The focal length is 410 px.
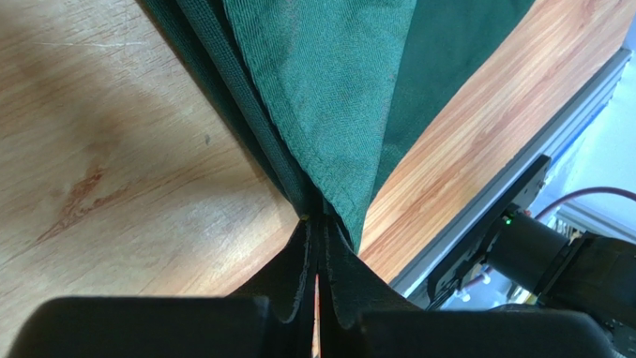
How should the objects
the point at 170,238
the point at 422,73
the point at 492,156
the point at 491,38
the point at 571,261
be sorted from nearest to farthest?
the point at 170,238, the point at 422,73, the point at 491,38, the point at 492,156, the point at 571,261

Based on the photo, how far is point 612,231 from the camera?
2.173 ft

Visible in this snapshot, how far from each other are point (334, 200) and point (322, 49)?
59mm

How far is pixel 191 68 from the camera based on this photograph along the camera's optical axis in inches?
4.13

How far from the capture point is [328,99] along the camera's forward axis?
0.142m

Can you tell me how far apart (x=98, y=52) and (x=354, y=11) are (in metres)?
0.079

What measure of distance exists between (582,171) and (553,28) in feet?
1.528

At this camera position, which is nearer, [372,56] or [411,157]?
[372,56]

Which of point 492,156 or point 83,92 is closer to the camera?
point 83,92

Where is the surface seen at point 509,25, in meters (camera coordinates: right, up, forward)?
(0.104, 0.083, 0.215)

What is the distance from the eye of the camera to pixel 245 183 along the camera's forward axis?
14.1cm

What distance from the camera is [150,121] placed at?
105mm

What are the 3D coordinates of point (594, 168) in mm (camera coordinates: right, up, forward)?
(435, 17, 628)

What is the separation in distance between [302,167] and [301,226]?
2.4 centimetres

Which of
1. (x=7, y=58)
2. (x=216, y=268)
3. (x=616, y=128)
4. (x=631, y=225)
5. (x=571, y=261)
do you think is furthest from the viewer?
(x=631, y=225)

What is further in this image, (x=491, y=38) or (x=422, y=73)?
(x=491, y=38)

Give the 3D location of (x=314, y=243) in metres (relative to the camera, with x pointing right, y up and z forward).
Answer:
(-0.001, -0.018, 0.113)

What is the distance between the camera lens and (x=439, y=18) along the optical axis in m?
0.170

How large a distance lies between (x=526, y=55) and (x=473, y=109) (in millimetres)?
60

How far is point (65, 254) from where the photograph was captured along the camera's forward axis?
107 millimetres

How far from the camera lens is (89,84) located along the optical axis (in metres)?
0.090

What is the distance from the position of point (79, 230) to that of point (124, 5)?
0.058 m

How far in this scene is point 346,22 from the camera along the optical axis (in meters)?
0.132
